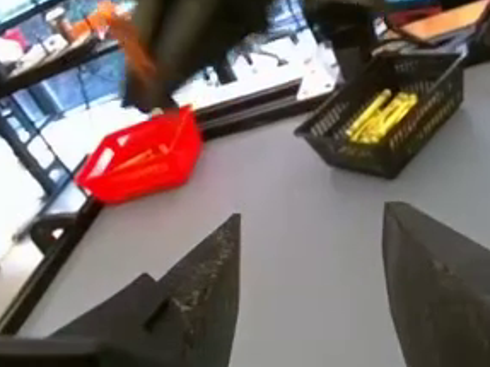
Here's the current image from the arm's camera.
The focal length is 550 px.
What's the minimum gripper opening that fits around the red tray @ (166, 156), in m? 0.168m
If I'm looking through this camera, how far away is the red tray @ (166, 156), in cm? 67.7cm
